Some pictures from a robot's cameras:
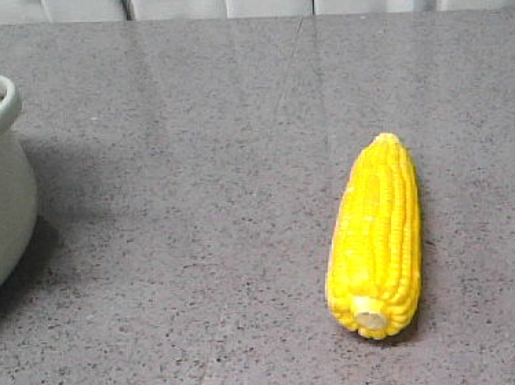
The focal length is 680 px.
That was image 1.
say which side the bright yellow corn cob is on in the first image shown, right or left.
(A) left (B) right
B
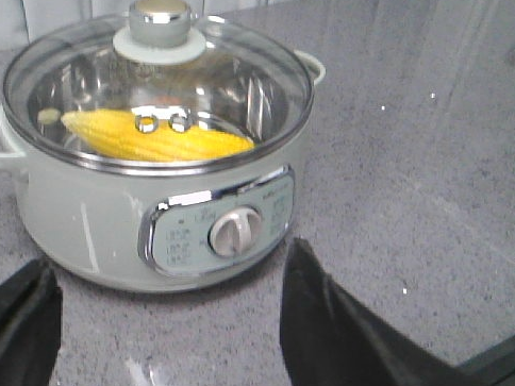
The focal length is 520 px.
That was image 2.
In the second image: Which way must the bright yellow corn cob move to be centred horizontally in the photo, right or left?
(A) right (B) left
A
